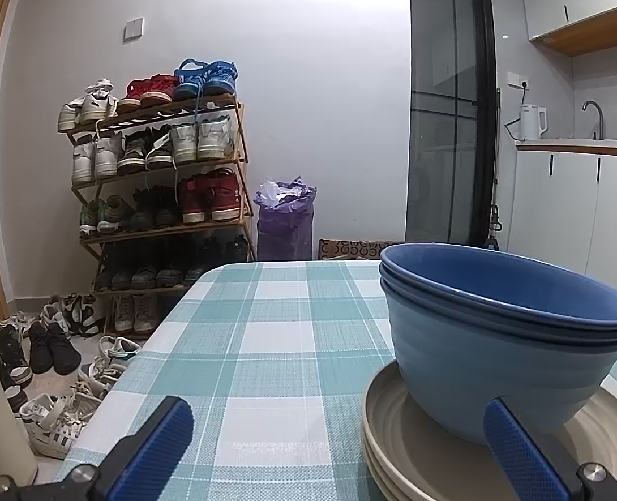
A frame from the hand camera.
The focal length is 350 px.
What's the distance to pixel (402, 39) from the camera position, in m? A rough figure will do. About 1.2m
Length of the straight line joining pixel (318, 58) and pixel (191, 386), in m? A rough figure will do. About 1.3m
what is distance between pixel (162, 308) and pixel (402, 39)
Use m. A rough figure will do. About 1.5m
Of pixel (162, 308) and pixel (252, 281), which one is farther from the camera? Pixel (162, 308)
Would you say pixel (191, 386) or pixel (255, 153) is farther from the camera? Pixel (255, 153)
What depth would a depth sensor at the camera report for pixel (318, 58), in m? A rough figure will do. About 1.3m
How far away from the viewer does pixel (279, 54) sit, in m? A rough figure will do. About 1.3m
